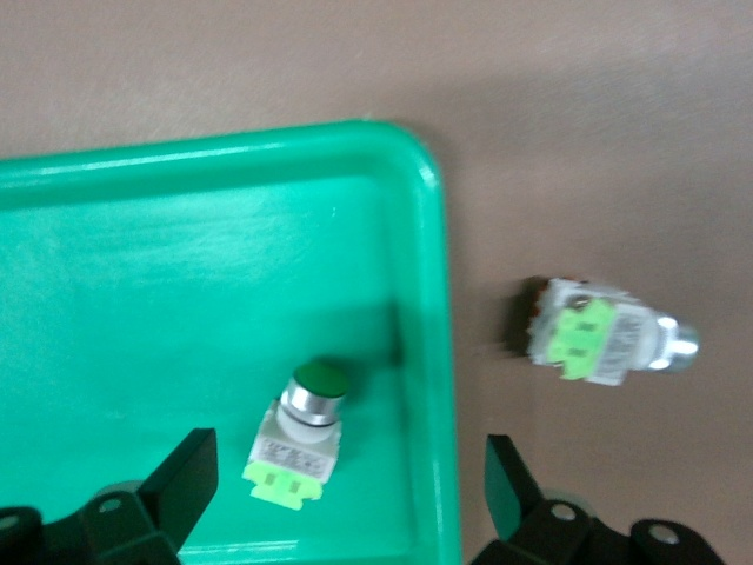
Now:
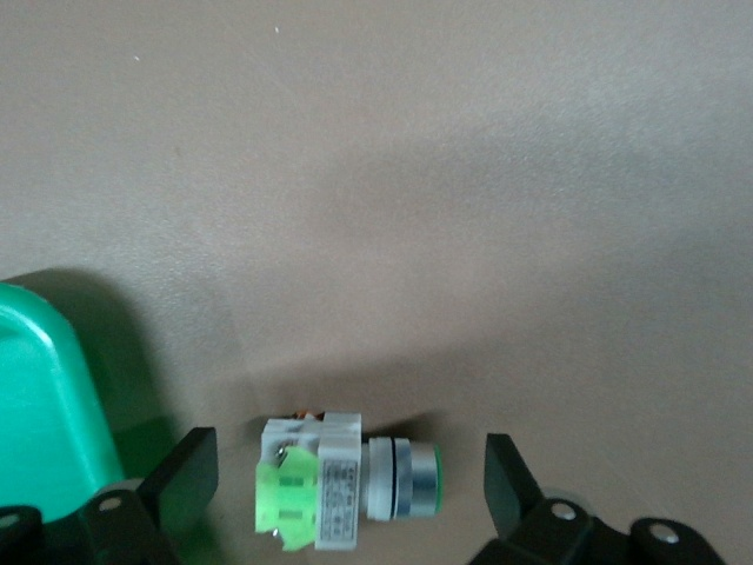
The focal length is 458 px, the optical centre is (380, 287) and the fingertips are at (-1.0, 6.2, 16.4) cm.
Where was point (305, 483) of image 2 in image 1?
[597, 329]
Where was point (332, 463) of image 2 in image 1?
[626, 316]
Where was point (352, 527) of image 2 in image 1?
[621, 369]
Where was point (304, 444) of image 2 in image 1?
[599, 299]
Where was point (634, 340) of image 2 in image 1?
out of view
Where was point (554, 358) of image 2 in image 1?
out of view
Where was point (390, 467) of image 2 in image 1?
[656, 331]
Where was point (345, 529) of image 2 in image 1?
[615, 369]
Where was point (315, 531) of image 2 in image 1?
[592, 367]
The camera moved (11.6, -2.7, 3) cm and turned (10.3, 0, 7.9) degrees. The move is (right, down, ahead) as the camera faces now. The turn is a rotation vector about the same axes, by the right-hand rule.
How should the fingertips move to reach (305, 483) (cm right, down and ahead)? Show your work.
Same point in image 1: (597, 329)
Lens distortion: small
Corrected for the turn = (597, 329) rotated by (-10.3, 0, -7.9) degrees = (613, 382)
Shift in x = 613 - 305 = 308 px
Pixels from centre = 613 - 380 = 233 px
Depth = (focal length * move right - pixels from centre * move ahead) / shift = (458 * 11.6 - 233 * 3) / 308 = (5312.8 - 699) / 308 = 4613.8 / 308 = 15.0 cm
Right of the camera = (x - centre x) * depth / focal length = (305 - 380) * 15.0 / 458 = -2.5 cm
Down from the camera = (y - centre y) * depth / focal length = (483 - 287) * 15.0 / 458 = 6.4 cm
From the fingertips = (right, down, depth) - fingertips = (-2.5, 6.4, 15.0) - (-1.0, 6.2, 16.4) = (-1.5, 0.2, -1.4) cm
Between the fingers? yes
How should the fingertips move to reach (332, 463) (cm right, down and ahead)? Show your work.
Same point in image 1: (626, 316)
Lens distortion: small
Corrected for the turn = (626, 316) rotated by (-10.3, 0, -7.9) degrees = (639, 365)
Shift in x = 639 - 332 = 307 px
Pixels from centre = 639 - 380 = 259 px
Depth = (focal length * move right - pixels from centre * move ahead) / shift = (458 * 11.6 - 259 * 3) / 307 = (5312.8 - 777) / 307 = 4535.8 / 307 = 14.8 cm
Right of the camera = (x - centre x) * depth / focal length = (332 - 380) * 14.8 / 458 = -1.6 cm
Down from the camera = (y - centre y) * depth / focal length = (463 - 287) * 14.8 / 458 = 5.7 cm
From the fingertips = (right, down, depth) - fingertips = (-1.6, 5.7, 14.8) - (-1.0, 6.2, 16.4) = (-0.6, -0.5, -1.6) cm
Between the fingers? yes
